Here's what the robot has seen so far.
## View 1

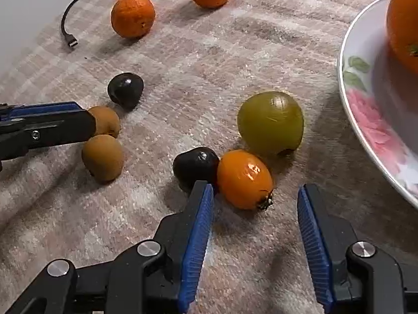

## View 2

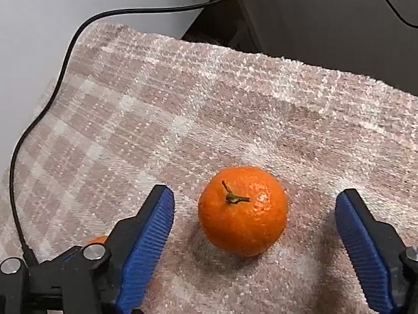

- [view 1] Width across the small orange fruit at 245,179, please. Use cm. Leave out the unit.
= 2.8
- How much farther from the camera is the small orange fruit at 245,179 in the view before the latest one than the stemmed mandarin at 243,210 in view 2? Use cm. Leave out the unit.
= 2.2
